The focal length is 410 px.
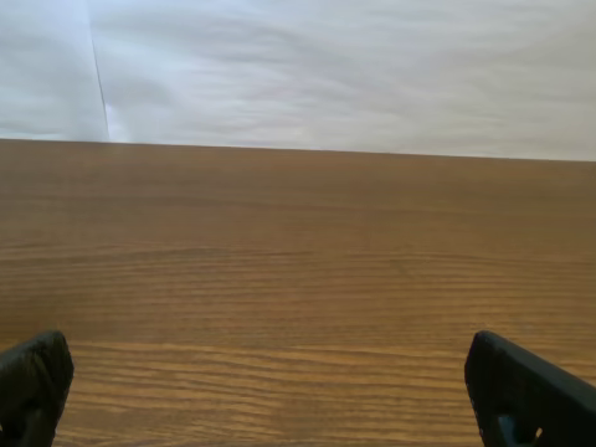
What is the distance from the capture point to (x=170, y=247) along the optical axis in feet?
1.30

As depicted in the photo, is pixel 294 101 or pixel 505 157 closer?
pixel 294 101

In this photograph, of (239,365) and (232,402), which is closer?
(232,402)

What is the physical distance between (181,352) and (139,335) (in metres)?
0.04

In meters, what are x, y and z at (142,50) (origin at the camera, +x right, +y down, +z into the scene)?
(-0.210, -0.233, 0.531)

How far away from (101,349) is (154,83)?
398 millimetres

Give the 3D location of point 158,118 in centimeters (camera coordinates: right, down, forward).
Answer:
(-20.7, -15.5, 58.5)

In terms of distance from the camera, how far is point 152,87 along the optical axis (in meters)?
0.56

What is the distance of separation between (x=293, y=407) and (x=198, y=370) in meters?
0.07

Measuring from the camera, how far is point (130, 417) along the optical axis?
248mm

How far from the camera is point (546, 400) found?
0.232ft

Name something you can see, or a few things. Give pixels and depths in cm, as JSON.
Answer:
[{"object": "pale wall", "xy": [371, 75], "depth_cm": 56.9}]

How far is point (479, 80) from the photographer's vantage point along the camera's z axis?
58.1 centimetres

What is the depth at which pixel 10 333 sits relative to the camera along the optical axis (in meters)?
0.29

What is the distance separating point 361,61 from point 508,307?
0.36 meters

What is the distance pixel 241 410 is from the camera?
261 millimetres

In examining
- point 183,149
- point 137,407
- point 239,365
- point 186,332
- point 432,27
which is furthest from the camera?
point 183,149

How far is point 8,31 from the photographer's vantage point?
1.663 ft
